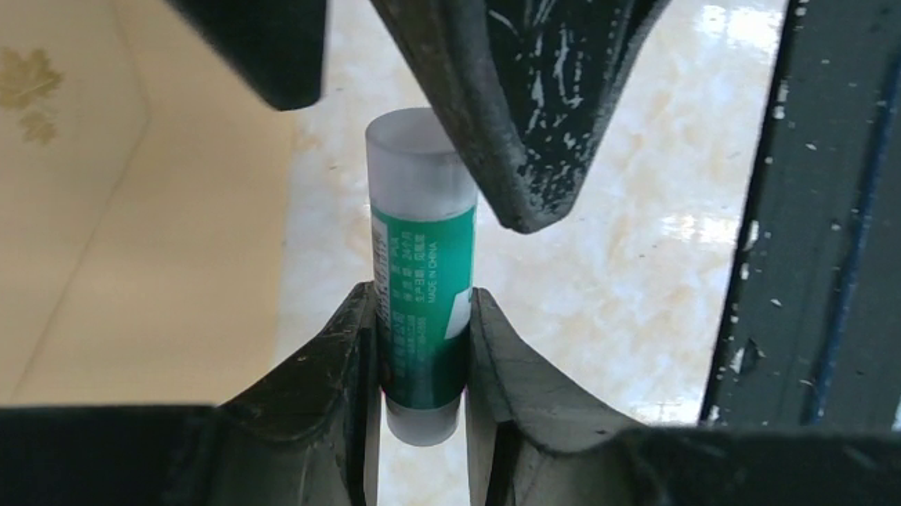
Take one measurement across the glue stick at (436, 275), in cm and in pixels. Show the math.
Actual size ≈ 1.8 cm
Edges: (374, 280), (471, 273)
Size in pixels = sqrt((471 - 374)^2 + (280 - 273)^2) = 97 px
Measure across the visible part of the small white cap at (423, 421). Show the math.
Actual size ≈ 1.5 cm
Edges: (387, 421), (456, 421)
Size in pixels = 456 - 387 = 69 px
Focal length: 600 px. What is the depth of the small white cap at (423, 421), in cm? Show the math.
Depth = focal length * actual size / size in pixels = 600 * 1.5 / 69 = 13.0 cm
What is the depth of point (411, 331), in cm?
11.2
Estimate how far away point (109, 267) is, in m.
0.218
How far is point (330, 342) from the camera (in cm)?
10.4
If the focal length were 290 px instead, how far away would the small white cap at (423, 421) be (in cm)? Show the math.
Depth = focal length * actual size / size in pixels = 290 * 1.5 / 69 = 6.3 cm
